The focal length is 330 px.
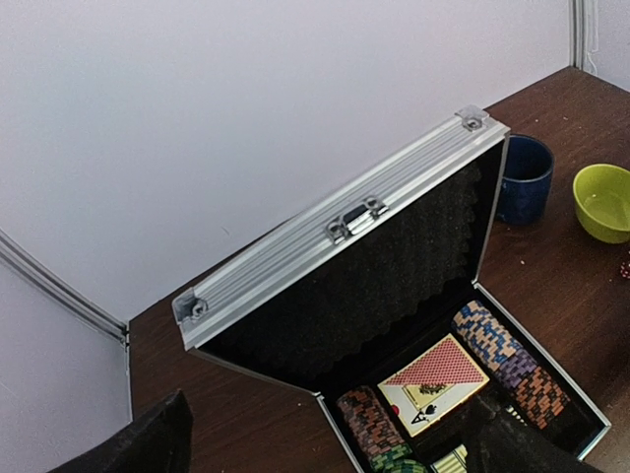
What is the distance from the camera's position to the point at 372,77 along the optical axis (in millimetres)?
454

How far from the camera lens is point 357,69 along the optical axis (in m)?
0.439

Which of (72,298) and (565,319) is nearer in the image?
(565,319)

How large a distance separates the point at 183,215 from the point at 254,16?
0.308 m

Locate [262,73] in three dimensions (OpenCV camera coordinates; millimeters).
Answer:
(-82, -231, 397)

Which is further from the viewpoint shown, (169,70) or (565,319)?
(169,70)

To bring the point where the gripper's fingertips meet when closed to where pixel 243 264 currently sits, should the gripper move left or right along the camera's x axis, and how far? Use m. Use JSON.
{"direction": "left", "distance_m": 0.040}

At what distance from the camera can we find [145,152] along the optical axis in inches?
15.78

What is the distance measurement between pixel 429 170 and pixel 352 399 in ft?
0.739

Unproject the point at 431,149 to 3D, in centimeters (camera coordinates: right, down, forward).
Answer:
(5.6, -5.1, 16.2)

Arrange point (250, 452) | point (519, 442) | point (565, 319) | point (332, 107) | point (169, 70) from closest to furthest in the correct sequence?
point (519, 442)
point (565, 319)
point (250, 452)
point (169, 70)
point (332, 107)

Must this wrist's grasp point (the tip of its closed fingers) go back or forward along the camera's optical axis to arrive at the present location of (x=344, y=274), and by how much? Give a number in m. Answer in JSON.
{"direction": "forward", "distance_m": 0.105}

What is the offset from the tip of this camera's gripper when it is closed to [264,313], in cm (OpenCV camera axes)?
(-3.5, -1.5, 9.0)

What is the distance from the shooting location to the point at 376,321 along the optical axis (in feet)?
0.944

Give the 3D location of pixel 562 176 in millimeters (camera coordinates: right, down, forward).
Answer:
(350, -102, 393)

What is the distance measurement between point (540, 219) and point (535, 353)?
19.5 centimetres

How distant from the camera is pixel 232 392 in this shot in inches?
15.16

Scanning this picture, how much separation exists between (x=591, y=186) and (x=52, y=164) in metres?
0.732

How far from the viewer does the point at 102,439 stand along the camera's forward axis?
14.78 inches

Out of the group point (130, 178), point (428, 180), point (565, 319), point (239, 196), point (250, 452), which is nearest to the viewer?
point (428, 180)

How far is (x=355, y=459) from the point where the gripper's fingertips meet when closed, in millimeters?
222

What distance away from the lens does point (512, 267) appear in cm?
35.1

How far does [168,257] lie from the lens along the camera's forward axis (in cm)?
51.9

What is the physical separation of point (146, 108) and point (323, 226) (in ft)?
1.166

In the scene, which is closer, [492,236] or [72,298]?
[492,236]

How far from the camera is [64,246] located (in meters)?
0.426

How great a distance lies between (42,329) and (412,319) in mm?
546
